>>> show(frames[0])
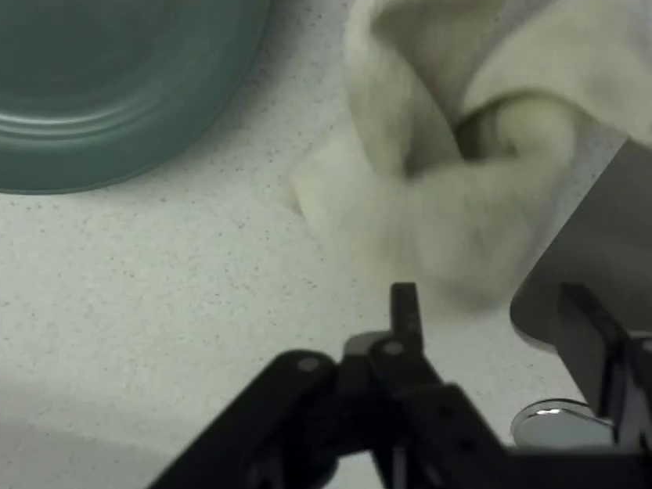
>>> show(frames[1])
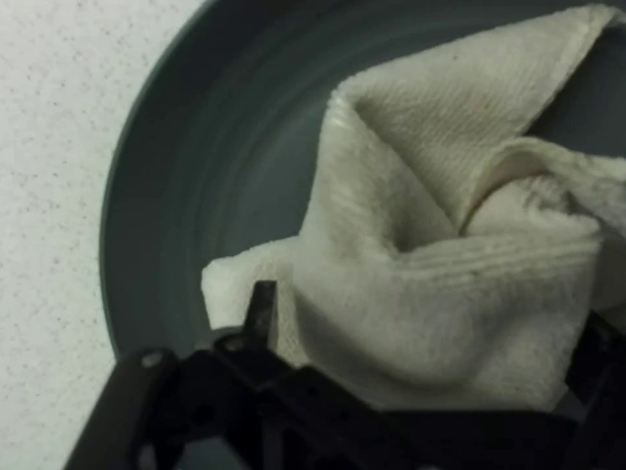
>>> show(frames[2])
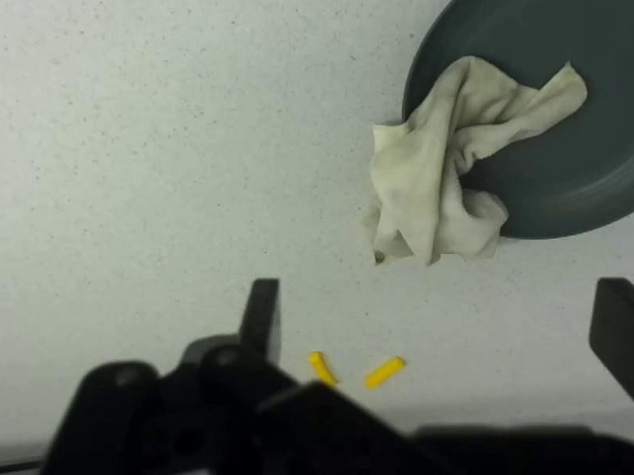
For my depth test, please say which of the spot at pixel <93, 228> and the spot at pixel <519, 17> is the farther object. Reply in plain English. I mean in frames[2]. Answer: That would be the spot at pixel <93, 228>.
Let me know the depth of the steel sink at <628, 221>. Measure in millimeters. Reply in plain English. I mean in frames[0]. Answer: Close to 385 millimetres.
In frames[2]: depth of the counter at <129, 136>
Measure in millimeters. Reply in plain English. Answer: The camera is 514 millimetres from the counter at <129, 136>.
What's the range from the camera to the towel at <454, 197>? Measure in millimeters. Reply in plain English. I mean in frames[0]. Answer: It's roughly 226 millimetres from the lens.
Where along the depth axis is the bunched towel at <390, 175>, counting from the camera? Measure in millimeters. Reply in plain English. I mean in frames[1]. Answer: Depth: 143 millimetres.
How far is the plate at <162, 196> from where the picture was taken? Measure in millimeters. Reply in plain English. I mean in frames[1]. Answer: 184 millimetres from the camera.
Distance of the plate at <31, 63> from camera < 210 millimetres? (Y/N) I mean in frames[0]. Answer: N
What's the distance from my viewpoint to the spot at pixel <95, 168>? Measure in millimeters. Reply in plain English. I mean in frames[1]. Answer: Around 202 millimetres.
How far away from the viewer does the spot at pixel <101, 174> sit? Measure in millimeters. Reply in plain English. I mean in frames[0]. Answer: 285 millimetres, roughly.
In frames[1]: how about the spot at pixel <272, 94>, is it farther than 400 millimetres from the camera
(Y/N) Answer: N
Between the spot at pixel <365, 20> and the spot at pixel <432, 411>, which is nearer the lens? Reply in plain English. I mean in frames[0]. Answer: The spot at pixel <432, 411> is in front.
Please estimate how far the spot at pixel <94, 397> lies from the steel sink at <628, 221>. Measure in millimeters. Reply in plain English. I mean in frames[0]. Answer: ~396 millimetres
